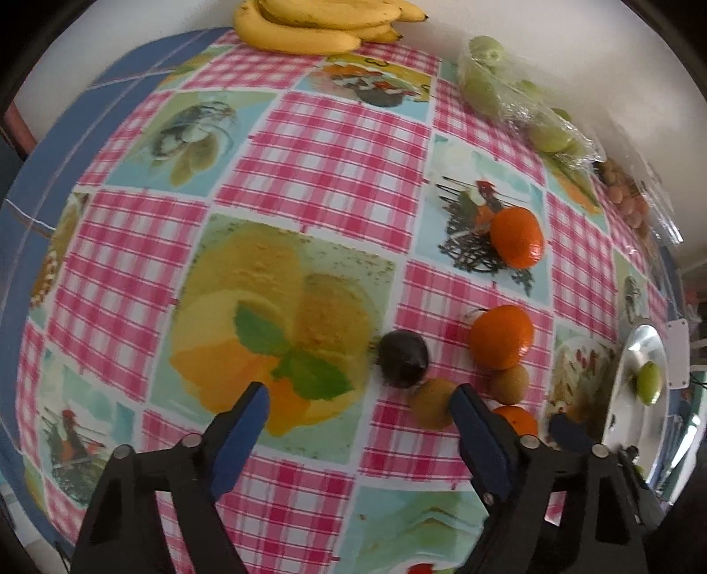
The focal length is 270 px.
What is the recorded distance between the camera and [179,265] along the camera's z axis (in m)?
0.128

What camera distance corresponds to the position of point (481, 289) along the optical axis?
0.157 meters

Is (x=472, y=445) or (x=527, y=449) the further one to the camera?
(x=472, y=445)

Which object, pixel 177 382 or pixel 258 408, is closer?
pixel 258 408

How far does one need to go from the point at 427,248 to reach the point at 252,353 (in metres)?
0.114

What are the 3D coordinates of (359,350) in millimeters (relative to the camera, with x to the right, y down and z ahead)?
(1, 20, 137)

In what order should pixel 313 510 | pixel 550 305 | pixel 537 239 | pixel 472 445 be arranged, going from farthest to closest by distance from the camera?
pixel 550 305 > pixel 537 239 > pixel 313 510 > pixel 472 445

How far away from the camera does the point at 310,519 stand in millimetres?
112

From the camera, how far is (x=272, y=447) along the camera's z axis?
119 millimetres

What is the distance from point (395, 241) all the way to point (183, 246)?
125 millimetres

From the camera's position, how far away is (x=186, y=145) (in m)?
0.142

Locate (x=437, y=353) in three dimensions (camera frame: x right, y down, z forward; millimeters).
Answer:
(44, 24, 144)

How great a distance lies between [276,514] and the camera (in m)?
0.110

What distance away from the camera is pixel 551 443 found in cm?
14.5

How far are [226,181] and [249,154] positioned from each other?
0.026m

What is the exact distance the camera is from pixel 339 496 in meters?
0.118

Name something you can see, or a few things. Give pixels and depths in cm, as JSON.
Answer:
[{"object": "small brown fruit", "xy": [431, 403], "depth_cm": 11.6}, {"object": "dark plum", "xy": [403, 359], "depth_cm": 11.5}]

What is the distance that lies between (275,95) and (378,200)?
5.32 inches
